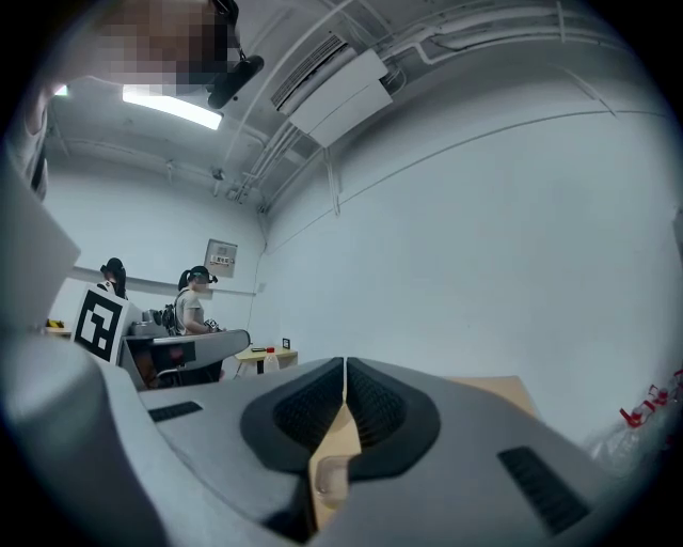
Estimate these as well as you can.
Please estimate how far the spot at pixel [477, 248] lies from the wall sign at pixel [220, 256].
About 3075 mm.
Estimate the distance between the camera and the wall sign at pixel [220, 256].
About 2191 mm.
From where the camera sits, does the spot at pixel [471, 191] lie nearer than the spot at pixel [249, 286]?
Yes.
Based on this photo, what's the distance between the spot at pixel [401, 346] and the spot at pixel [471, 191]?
About 1039 mm.
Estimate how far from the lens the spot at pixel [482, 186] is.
Looks like 698 mm.
